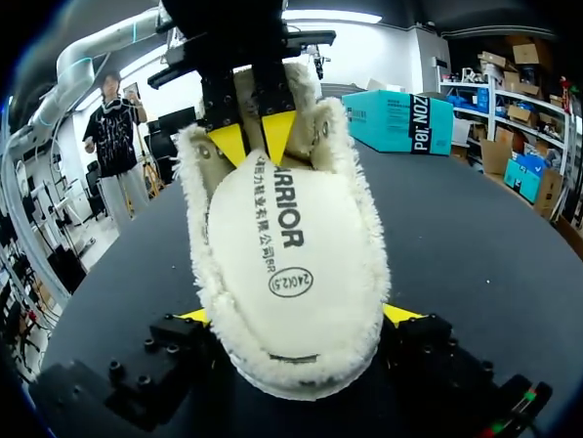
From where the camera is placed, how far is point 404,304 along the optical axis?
10.5 cm

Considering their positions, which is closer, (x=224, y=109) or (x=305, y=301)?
(x=305, y=301)

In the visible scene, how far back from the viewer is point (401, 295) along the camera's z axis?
11.1 centimetres

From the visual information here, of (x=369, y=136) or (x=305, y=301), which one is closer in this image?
(x=305, y=301)

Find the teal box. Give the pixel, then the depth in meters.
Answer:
[402, 119], 0.368 meters

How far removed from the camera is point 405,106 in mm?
350

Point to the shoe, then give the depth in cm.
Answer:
[364,262], 7.4 cm

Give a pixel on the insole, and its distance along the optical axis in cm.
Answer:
[275, 241], 8.1 cm

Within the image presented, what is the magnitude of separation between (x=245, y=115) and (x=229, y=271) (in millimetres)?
93

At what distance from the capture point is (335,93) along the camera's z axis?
249.8 centimetres

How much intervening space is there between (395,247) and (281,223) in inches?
4.44

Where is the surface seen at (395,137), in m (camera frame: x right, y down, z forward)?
(0.229, -0.185, 0.392)

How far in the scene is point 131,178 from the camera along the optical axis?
1336 mm

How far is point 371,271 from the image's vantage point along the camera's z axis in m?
0.072

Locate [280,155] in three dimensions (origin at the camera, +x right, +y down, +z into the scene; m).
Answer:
(-0.006, -0.035, 0.111)

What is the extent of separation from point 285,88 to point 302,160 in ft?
0.153

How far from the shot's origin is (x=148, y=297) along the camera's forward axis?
0.128 m

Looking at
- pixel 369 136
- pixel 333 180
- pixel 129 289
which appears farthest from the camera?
pixel 369 136

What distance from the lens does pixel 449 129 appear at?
367 millimetres

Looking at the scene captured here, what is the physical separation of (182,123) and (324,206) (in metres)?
3.292
